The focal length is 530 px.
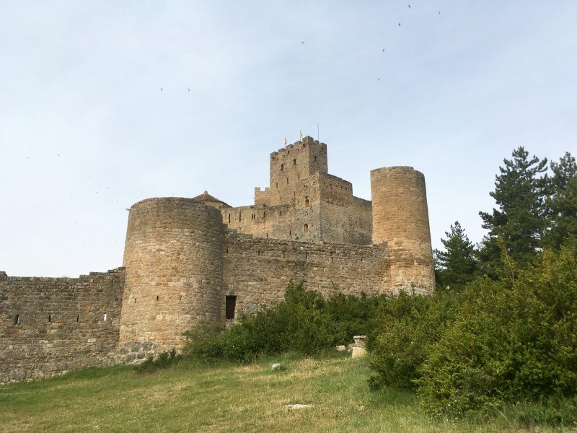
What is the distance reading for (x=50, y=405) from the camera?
41.0 ft

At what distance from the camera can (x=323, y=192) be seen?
132 ft

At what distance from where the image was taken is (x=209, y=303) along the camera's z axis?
18.2 m

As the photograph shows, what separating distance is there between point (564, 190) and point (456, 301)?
19237 millimetres

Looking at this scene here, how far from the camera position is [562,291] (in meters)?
7.26

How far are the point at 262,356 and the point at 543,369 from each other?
33.1 ft

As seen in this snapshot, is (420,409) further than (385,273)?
No

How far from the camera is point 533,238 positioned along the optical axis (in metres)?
26.4

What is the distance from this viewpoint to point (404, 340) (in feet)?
32.3

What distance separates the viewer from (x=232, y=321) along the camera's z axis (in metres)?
18.8

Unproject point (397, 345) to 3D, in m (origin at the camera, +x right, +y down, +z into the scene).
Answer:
(1.95, 2.31, 9.59)

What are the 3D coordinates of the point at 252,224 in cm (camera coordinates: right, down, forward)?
(-283, 60, 4225)

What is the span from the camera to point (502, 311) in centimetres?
796

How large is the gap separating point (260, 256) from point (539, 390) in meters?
14.1

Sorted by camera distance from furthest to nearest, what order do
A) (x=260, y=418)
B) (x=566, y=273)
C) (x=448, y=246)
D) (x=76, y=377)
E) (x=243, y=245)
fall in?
(x=448, y=246) > (x=243, y=245) > (x=76, y=377) > (x=260, y=418) > (x=566, y=273)

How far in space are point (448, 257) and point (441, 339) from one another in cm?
2070

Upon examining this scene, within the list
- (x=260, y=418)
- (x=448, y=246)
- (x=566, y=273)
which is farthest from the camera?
(x=448, y=246)

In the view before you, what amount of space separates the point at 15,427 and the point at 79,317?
8.00 meters

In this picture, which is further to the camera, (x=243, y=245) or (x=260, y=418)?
(x=243, y=245)

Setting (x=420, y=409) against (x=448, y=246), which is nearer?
(x=420, y=409)

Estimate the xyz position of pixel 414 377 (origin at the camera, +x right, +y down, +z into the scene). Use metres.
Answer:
(2.16, 2.76, 9.17)

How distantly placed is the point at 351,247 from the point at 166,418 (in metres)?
13.5

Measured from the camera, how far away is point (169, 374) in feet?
49.1
